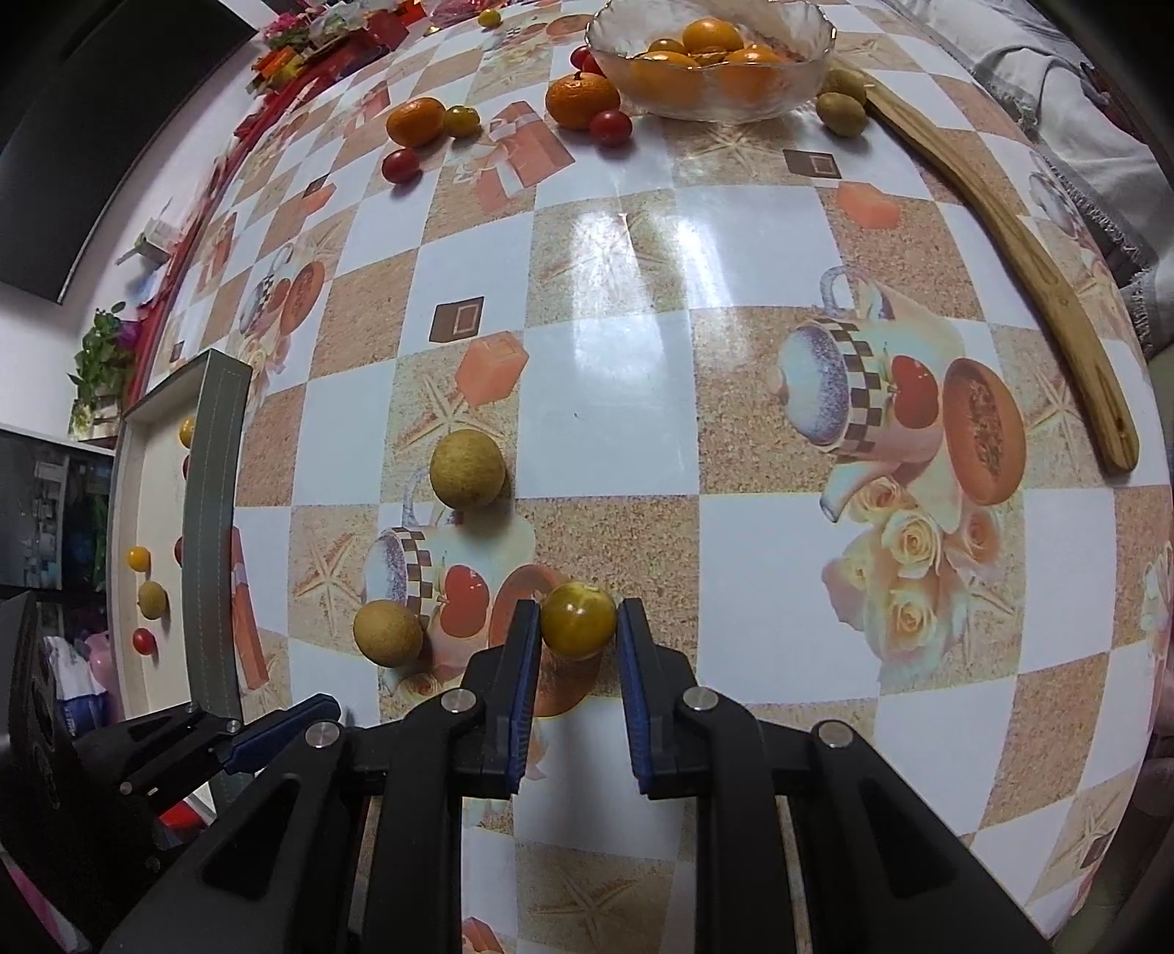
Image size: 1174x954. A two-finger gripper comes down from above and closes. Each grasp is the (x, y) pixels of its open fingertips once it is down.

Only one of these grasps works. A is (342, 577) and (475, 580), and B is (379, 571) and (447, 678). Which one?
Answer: B

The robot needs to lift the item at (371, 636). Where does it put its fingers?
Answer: [[391, 572], [416, 688]]

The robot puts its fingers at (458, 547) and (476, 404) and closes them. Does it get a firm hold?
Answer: Yes

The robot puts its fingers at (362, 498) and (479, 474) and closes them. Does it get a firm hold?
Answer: No

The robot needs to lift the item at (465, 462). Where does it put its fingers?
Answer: [[409, 506], [564, 440]]

